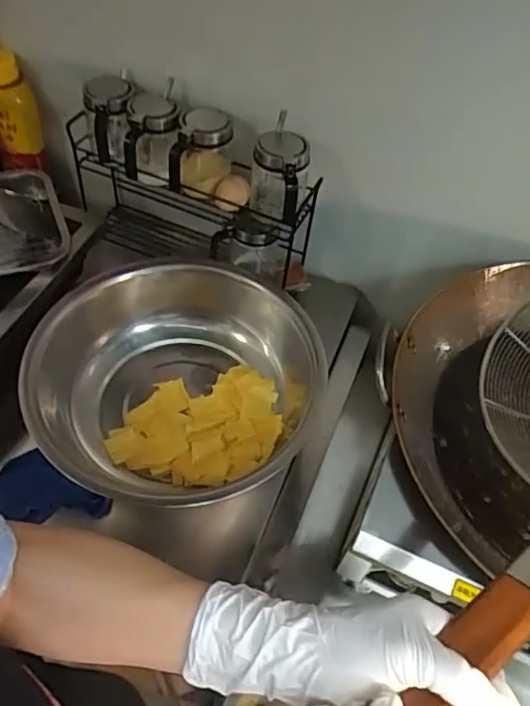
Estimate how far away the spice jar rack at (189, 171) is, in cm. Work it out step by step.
Opposite edges: (65, 131), (314, 211)
Actual size ~ 39.9 cm
Size in the image = sqrt((314 - 65)**2 + (211 - 131)**2) = 262 px
Focal length ~ 570 px
Depth = focal length * actual size / size in the image = 570 * 39.9 / 262 = 86.8 cm
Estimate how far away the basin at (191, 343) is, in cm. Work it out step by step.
Opposite edges: (17, 382), (327, 382)
Actual size ~ 40.3 cm
Size in the image = 327 - 17 = 310 px
Depth = focal length * actual size / size in the image = 570 * 40.3 / 310 = 74.1 cm
